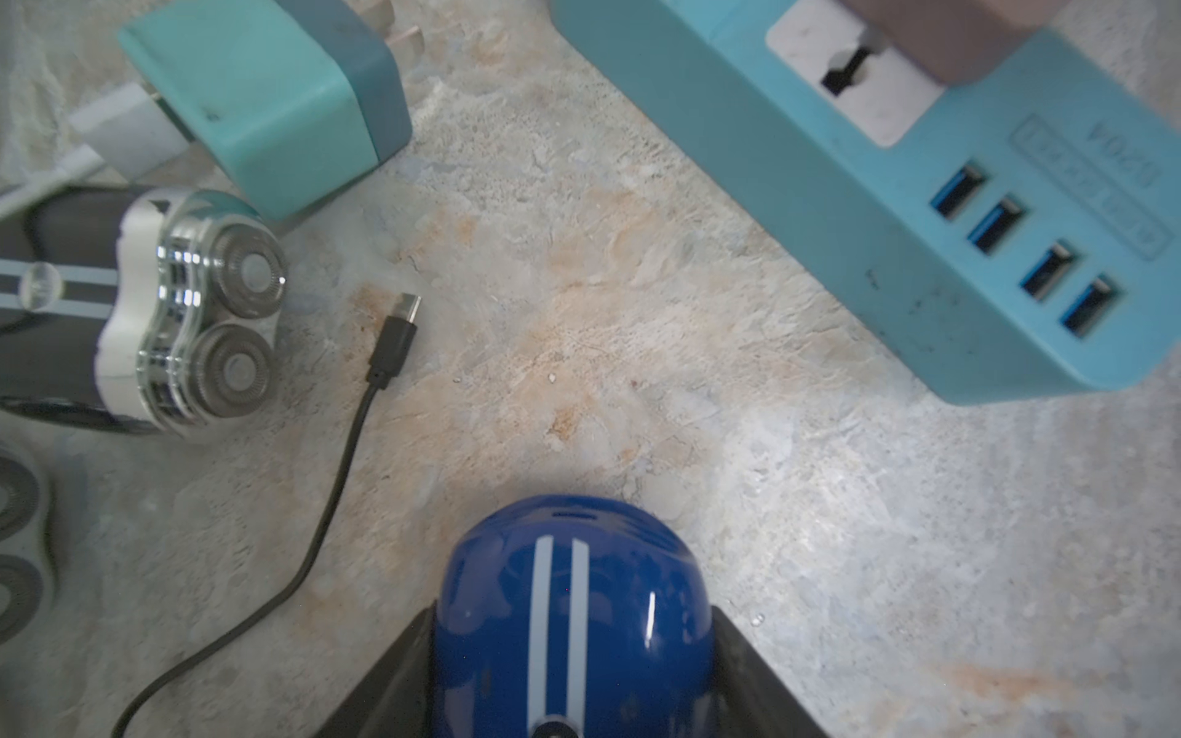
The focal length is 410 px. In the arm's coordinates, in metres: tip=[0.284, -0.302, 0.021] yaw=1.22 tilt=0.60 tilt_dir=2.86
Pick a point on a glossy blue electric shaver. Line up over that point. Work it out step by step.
Glossy blue electric shaver: at (576, 607)
Going straight down, the gripper lands at: (573, 621)
Error right in the picture ≈ 0.002 m
Error up in the picture ≈ 0.012 m
Picture right, in the arm's axes = (cos(yaw), sin(yaw)) = (cos(1.22), sin(1.22)) = (0.344, 0.939)
Picture up, in the arm's axes = (-sin(yaw), cos(yaw)) = (-0.939, 0.344)
Move = error right × picture right + error up × picture up = 0.002 × (0.344, 0.939) + 0.012 × (-0.939, 0.344) = (-0.011, 0.006) m
New position = tip + move = (0.284, -0.302) + (-0.011, 0.006) = (0.273, -0.296) m
Length of the move = √((-0.011)² + 0.006²) = 0.013 m
Lined up before moving (within 0.02 m)? 0.013 < 0.02, so yes
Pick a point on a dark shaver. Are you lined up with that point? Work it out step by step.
Dark shaver: at (192, 306)
Going straight down, the gripper lands at: (573, 621)
Error right in the picture ≈ -0.079 m
Error up in the picture ≈ 0.066 m
Picture right, in the arm's axes = (cos(yaw), sin(yaw)) = (cos(1.22), sin(1.22)) = (0.344, 0.939)
Picture up, in the arm's axes = (-sin(yaw), cos(yaw)) = (-0.939, 0.344)
Move = error right × picture right + error up × picture up = -0.079 × (0.344, 0.939) + 0.066 × (-0.939, 0.344) = (-0.089, -0.051) m
New position = tip + move = (0.284, -0.302) + (-0.089, -0.051) = (0.195, -0.353) m
Length of the move = √((-0.089)² + (-0.051)²) = 0.103 m
Lined up (within 0.02 m)? 0.103 ≥ 0.02, so no
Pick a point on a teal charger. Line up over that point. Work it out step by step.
Teal charger: at (268, 96)
Going straight down, the gripper lands at: (573, 621)
Error right in the picture ≈ -0.064 m
Error up in the picture ≈ 0.108 m
Picture right, in the arm's axes = (cos(yaw), sin(yaw)) = (cos(1.22), sin(1.22)) = (0.344, 0.939)
Picture up, in the arm's axes = (-sin(yaw), cos(yaw)) = (-0.939, 0.344)
Move = error right × picture right + error up × picture up = -0.064 × (0.344, 0.939) + 0.108 × (-0.939, 0.344) = (-0.123, -0.023) m
New position = tip + move = (0.284, -0.302) + (-0.123, -0.023) = (0.161, -0.325) m
Length of the move = √((-0.123)² + (-0.023)²) = 0.125 m
Lined up before moving (within 0.02 m)? 0.125 ≥ 0.02, so no
